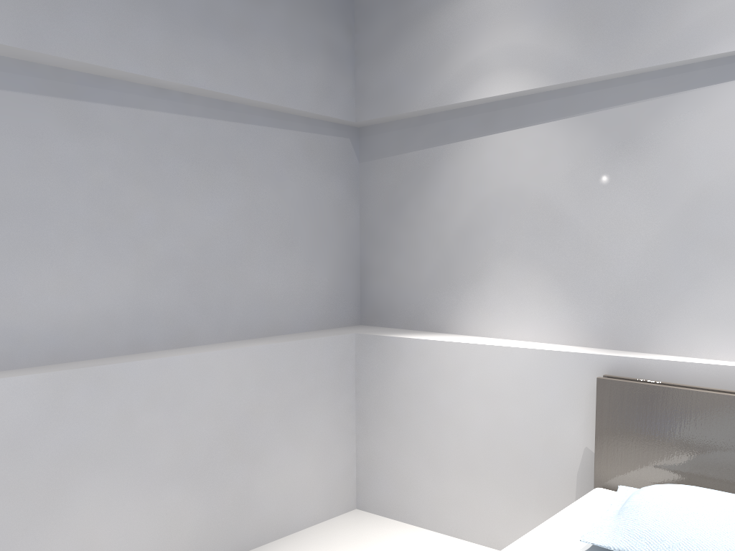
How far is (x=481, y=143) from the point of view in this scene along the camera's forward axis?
299 cm

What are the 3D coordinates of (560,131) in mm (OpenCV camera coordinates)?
(828, -616, 2725)

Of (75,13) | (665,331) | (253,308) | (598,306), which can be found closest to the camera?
(75,13)

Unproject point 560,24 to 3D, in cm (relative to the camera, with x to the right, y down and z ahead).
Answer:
(80, -104, 263)

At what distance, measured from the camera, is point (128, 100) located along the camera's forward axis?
2551mm

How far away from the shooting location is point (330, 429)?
3.11 meters

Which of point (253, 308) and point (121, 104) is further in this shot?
point (253, 308)

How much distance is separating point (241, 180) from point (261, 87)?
43 centimetres

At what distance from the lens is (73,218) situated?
7.89ft

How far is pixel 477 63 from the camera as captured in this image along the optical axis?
2893 mm

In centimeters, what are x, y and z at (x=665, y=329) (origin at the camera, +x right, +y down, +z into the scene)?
(115, 21, 246)

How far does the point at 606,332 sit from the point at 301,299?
146cm

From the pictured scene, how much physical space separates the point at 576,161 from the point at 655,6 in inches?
25.1

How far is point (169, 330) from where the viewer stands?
2704mm

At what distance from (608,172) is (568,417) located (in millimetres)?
1010

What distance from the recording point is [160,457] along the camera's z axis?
8.20 ft

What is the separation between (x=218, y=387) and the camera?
2673 mm

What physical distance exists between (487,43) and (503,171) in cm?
58

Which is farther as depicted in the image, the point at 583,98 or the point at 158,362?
the point at 583,98

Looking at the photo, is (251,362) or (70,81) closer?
(70,81)

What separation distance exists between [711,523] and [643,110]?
1528 mm

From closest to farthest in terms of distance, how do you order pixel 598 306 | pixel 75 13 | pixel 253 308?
pixel 75 13, pixel 598 306, pixel 253 308

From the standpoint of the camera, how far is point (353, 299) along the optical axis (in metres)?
3.53
